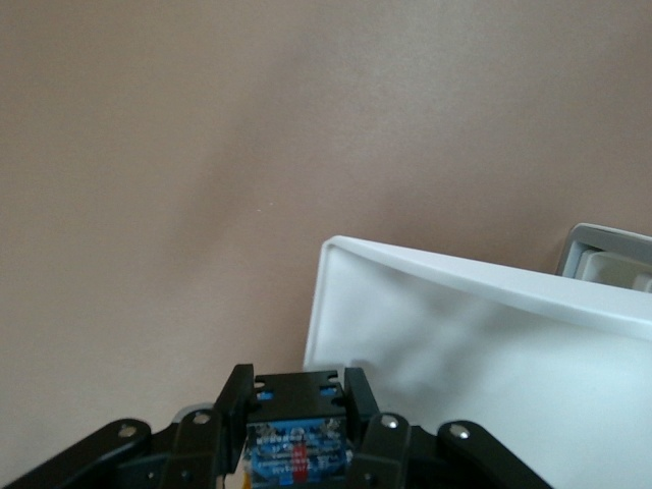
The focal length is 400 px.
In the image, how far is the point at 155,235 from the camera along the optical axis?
0.342 meters

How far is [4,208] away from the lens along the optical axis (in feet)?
1.192

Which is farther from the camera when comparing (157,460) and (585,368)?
(585,368)

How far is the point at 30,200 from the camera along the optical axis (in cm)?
35.7

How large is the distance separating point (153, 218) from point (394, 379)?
0.267m

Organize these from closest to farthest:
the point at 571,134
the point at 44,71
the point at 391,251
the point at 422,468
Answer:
the point at 422,468
the point at 391,251
the point at 571,134
the point at 44,71

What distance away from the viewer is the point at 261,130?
0.309m

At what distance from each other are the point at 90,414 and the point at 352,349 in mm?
369

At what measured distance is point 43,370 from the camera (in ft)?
1.288

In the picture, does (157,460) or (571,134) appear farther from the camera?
(571,134)

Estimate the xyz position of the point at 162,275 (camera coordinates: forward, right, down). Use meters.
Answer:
(0.349, -0.147, 0.026)

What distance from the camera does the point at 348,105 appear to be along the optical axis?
0.964 ft

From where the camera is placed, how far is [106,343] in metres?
0.373

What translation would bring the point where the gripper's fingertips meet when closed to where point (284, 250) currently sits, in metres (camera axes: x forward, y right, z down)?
(0.161, -0.025, -0.056)

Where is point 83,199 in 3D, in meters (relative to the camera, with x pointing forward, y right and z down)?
(0.348, -0.218, -0.042)

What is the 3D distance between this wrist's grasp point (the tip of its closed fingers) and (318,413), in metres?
0.038

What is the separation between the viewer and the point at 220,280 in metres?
0.340

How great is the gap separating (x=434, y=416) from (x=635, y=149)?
0.242 m

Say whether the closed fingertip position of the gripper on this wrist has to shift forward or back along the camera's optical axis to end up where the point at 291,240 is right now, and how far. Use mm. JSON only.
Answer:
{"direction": "forward", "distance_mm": 158}

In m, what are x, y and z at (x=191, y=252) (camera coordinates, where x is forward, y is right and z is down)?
(0.339, -0.119, 0.005)

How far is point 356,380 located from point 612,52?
0.908 feet

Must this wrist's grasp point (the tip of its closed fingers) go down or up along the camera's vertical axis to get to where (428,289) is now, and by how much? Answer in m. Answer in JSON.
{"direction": "up", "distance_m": 0.044}

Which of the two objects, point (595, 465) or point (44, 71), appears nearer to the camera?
point (595, 465)

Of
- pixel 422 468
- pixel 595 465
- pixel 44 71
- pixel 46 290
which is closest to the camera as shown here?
pixel 422 468

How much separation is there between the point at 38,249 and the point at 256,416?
1.146ft

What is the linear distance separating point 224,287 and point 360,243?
0.232 metres

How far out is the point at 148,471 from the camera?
0.104 meters
